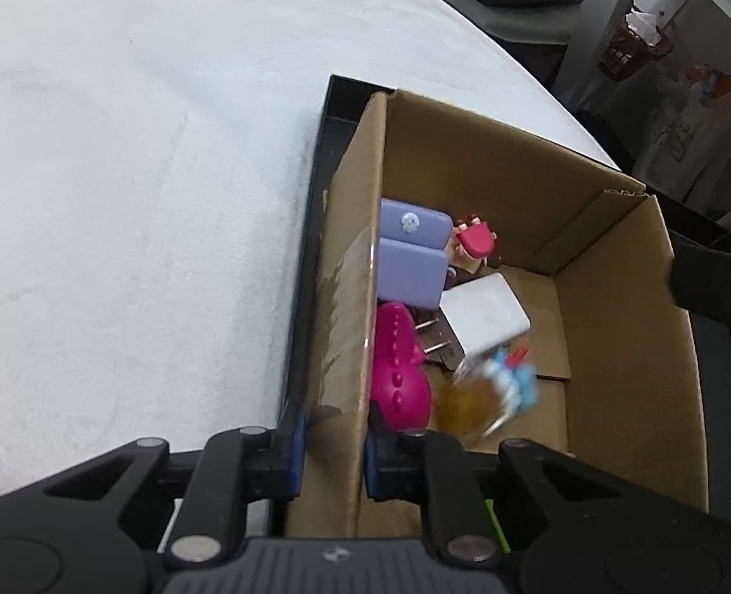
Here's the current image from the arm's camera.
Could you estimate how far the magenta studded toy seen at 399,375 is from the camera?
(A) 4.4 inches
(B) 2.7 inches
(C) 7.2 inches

C

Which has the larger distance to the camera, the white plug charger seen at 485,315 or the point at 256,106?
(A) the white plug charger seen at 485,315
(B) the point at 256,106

B

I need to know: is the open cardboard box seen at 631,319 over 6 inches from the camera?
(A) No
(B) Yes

B

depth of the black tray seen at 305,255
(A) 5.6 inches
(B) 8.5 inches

B

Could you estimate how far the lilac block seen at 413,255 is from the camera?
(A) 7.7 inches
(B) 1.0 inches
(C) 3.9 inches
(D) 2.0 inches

A

